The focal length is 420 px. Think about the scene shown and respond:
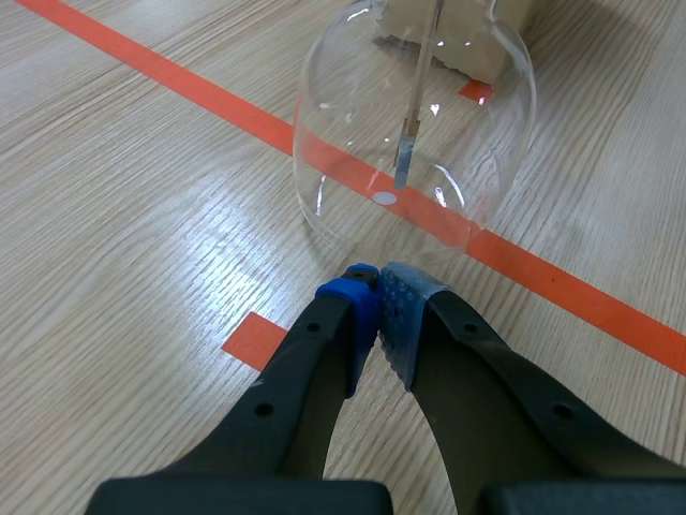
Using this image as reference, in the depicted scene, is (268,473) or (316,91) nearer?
(268,473)

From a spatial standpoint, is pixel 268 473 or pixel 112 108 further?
pixel 112 108

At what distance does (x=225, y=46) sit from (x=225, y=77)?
0.109ft

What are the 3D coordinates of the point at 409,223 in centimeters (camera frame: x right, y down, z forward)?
(3.1, -2.1, 20.6)

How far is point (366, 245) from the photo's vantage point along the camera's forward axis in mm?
197

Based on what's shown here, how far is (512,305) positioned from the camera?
0.187 m

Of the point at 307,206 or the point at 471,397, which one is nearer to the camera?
the point at 471,397

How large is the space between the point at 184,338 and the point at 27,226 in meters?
0.097

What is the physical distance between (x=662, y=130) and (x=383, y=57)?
7.18 inches

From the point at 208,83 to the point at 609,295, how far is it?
247 mm

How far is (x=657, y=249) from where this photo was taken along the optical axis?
0.686 feet

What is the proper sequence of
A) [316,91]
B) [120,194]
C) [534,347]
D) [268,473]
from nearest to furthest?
[268,473]
[534,347]
[120,194]
[316,91]

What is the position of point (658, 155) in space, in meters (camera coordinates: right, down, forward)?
(0.186, -0.066, 0.247)

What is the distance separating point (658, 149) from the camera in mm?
250

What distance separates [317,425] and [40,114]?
0.800 feet

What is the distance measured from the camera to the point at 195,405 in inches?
6.14

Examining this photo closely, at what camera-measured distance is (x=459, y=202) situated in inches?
8.51

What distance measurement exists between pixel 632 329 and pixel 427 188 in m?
0.115

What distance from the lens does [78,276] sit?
0.591 ft

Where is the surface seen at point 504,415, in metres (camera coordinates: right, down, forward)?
(0.031, 0.029, 0.082)

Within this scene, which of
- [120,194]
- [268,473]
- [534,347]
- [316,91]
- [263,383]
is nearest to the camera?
[268,473]

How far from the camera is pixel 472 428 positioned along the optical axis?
95 mm

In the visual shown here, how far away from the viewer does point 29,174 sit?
8.16 inches
